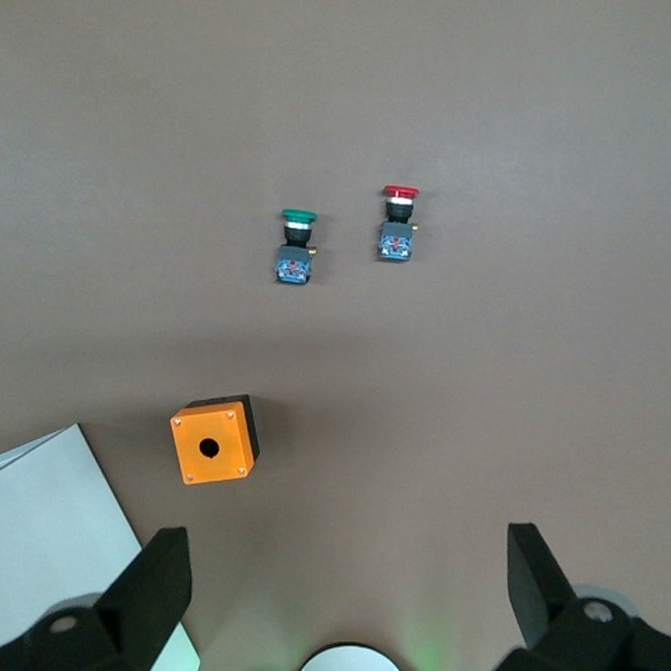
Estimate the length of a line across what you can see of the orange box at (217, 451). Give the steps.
Physical size ≈ 9.0 cm
Edge pixels: (208, 400), (222, 480)
Size in pixels = √((222 − 208)² + (480 − 400)²) = 81 px
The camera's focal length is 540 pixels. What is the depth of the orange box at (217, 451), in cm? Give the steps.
Depth = focal length × physical size ÷ size in pixels = 540 × 9.0 ÷ 81 = 60.0 cm
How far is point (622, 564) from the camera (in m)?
0.69
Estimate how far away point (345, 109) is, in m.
0.58
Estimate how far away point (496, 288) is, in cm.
62.1
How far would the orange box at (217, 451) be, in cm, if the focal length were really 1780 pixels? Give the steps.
Depth = focal length × physical size ÷ size in pixels = 1780 × 9.0 ÷ 81 = 197.8 cm
